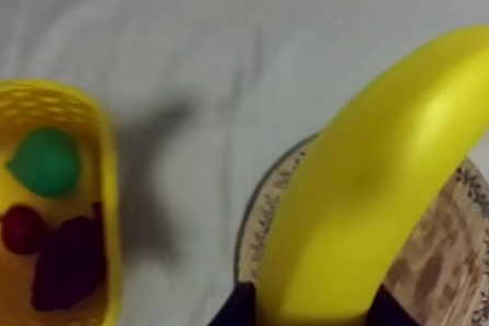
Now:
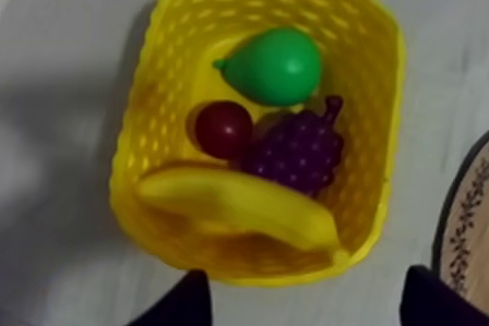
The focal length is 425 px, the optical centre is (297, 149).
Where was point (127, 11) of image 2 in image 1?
out of view
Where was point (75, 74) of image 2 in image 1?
out of view
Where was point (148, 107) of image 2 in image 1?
out of view
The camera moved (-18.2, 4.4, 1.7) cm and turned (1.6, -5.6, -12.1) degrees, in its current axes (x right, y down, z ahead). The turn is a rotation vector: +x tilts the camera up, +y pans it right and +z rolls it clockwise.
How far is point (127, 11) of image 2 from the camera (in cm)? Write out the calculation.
In image 1: out of view, so can't triangulate
Depth by eye ~ 36.2 cm
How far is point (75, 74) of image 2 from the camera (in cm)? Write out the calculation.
In image 1: out of view, so can't triangulate
Depth by eye ~ 34.8 cm
